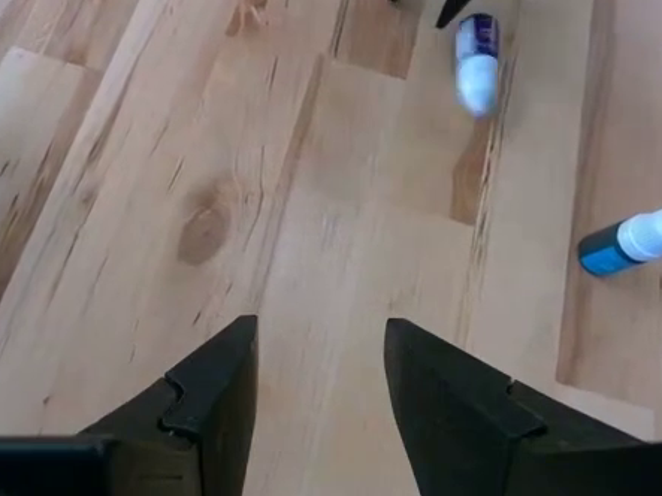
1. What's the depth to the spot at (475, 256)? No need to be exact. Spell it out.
Twenty-two centimetres.
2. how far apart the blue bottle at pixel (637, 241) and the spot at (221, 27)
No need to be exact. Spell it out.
Twenty centimetres.
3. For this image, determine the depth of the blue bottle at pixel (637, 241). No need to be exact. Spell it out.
Twenty centimetres.
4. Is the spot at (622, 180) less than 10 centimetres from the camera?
No.
